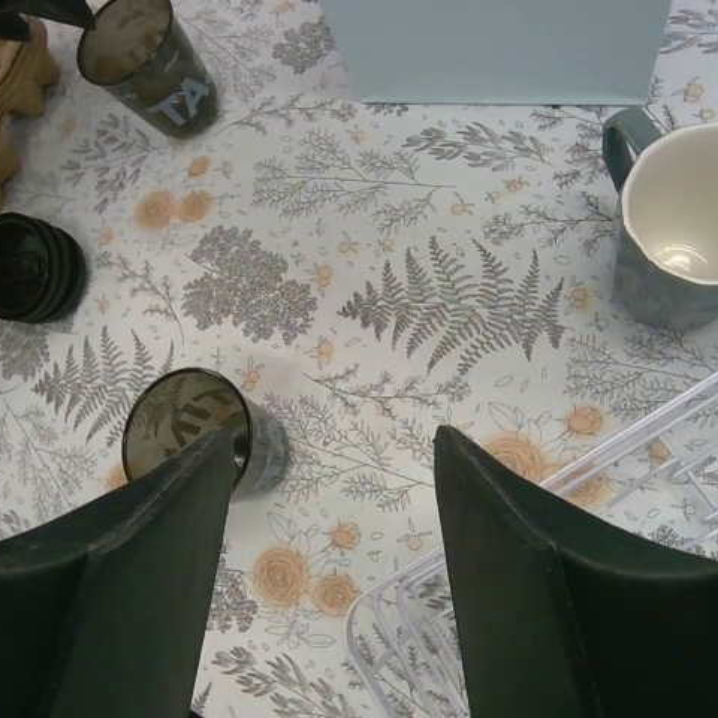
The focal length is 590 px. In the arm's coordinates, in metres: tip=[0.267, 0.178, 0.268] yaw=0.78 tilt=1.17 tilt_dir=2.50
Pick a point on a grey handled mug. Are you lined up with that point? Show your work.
Grey handled mug: at (717, 198)
Spot straight below the gripper: (462, 496)
Error right in the image: about 0.146 m
Error up in the image: about 0.142 m
Image right, in the arm's axes = (cos(yaw), sin(yaw)) = (cos(0.78), sin(0.78)) = (0.711, 0.703)
Image up, in the arm's axes = (-sin(yaw), cos(yaw)) = (-0.703, 0.711)
Move = error right * image right + error up * image up = 0.146 * (0.711, 0.703) + 0.142 * (-0.703, 0.711) = (0.004, 0.204) m
Goal = tip + move = (0.267, 0.178) + (0.004, 0.204) = (0.271, 0.382) m
Length of the move = sqrt(0.004^2 + 0.204^2) = 0.204 m
Lined up (within 0.02 m)? 0.204 >= 0.02, so no
